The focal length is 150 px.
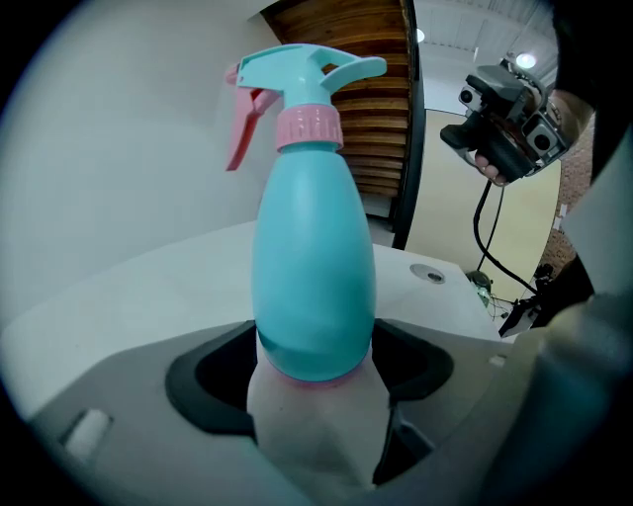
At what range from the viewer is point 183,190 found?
2.315ft

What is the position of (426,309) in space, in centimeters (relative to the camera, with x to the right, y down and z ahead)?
(12.9, 7.1, 14.2)

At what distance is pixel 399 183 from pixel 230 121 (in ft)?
8.982

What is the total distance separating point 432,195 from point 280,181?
5.398 feet

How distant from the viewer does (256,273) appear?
0.066 meters

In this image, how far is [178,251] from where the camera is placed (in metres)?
0.244

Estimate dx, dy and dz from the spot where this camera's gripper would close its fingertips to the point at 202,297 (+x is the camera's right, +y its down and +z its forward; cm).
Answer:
(-13.9, 0.4, 3.5)

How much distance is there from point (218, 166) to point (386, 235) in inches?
115.23

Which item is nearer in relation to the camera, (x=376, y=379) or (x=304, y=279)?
(x=304, y=279)

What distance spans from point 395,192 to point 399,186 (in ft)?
0.562

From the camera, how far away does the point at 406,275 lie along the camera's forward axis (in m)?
0.210

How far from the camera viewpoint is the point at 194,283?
0.166 meters

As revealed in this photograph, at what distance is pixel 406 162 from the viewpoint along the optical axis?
1794 millimetres

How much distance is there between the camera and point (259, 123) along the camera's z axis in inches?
39.47

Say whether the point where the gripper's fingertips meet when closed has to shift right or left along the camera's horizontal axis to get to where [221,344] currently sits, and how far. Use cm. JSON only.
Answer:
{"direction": "left", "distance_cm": 4.8}

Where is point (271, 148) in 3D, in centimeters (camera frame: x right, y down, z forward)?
(-41.2, -94.0, 121.7)

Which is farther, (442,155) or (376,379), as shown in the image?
(442,155)

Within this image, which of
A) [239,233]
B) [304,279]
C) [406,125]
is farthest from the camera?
[406,125]

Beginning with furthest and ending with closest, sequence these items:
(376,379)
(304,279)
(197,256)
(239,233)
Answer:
(239,233)
(197,256)
(376,379)
(304,279)

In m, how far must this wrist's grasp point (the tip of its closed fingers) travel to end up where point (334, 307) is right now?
0.061

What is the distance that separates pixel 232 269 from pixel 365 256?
0.206 metres

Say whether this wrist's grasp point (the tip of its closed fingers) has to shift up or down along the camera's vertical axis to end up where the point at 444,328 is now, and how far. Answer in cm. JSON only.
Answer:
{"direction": "down", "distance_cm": 3.0}

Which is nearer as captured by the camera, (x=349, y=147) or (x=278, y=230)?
(x=278, y=230)

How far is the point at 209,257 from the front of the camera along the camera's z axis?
0.234m

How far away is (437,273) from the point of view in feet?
0.716

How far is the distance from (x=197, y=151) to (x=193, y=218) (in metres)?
0.439

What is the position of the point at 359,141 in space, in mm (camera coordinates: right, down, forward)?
(646, -1575, 1873)
